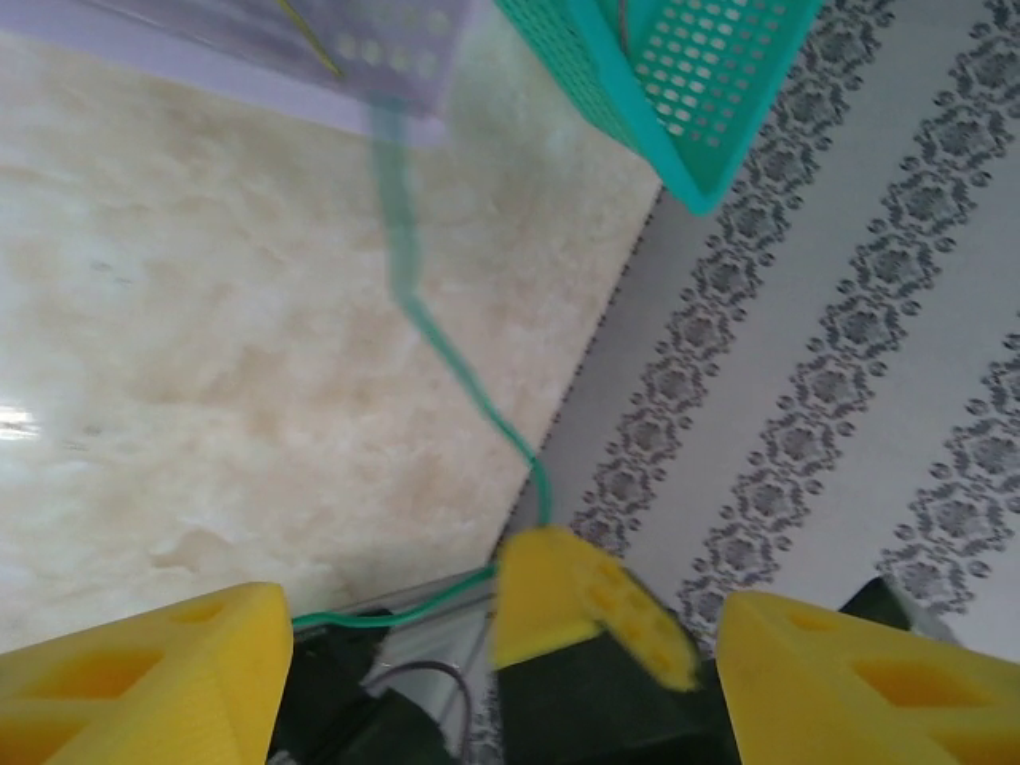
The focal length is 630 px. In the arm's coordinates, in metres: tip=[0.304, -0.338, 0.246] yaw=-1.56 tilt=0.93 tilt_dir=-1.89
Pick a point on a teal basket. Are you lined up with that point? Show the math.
Teal basket: at (689, 94)
Going straight down, the gripper lands: left of the image
Offset right in the image ≈ 0.401 m
Offset up in the image ≈ -0.042 m
Image right, in the arm's axes = (cos(yaw), sin(yaw)) = (cos(-1.56), sin(-1.56)) = (0.011, -1.000)
Image up, in the arm's axes = (-sin(yaw), cos(yaw)) = (1.000, 0.011)
Move = offset right × image right + offset up × image up = 0.401 × (0.011, -1.000) + (-0.042) × (1.000, 0.011) = (-0.038, -0.401) m
Target = tip + move = (0.304, -0.338) + (-0.038, -0.401) = (0.266, -0.739) m
Distance to move = √((-0.038)² + (-0.401)²) = 0.403 m
Lined up (within 0.02 m)? 0.403 ≥ 0.02, so no
